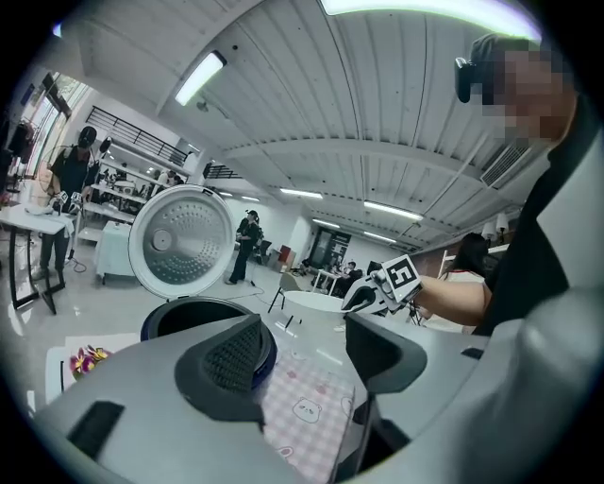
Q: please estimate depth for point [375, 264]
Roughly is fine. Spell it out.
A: four hundred eighty-five centimetres
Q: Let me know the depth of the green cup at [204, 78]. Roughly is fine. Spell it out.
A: no green cup in view
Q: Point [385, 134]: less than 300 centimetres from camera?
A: yes
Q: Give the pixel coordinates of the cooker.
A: [201, 318]
